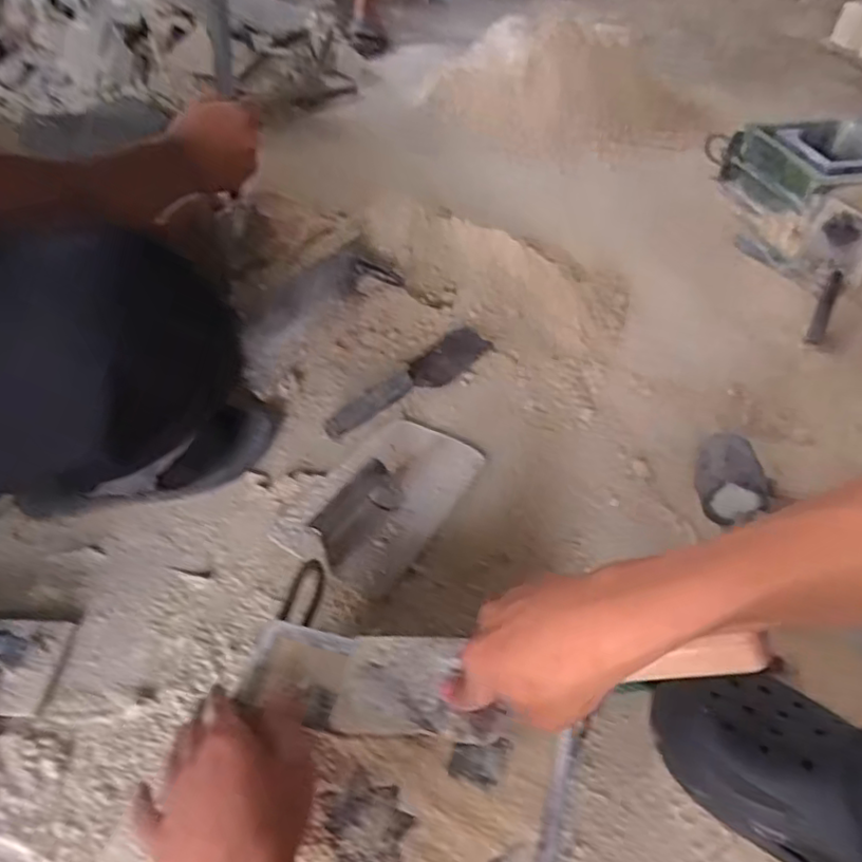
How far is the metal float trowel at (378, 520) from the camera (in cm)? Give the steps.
Edge pixels: (445, 432), (330, 575)
True span ~ 19.5 cm
Span in pixels = sqrt((445 - 330)**2 + (575 - 432)**2) = 184 px
Focal length ~ 660 px
Depth = focal length * true span / span in pixels = 660 * 19.5 / 184 = 69.9 cm
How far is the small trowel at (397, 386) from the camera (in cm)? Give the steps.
Edge pixels: (332, 439), (481, 336)
True span ~ 23.4 cm
Span in pixels = sqrt((481 - 332)**2 + (439 - 336)**2) = 181 px
Depth = focal length * true span / span in pixels = 660 * 23.4 / 181 = 85.3 cm
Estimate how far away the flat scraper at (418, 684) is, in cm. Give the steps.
Edge pixels: (332, 708), (506, 719)
True span ~ 11.8 cm
Span in pixels = sqrt((506 - 332)**2 + (719 - 708)**2) = 174 px
Depth = focal length * true span / span in pixels = 660 * 11.8 / 174 = 44.8 cm
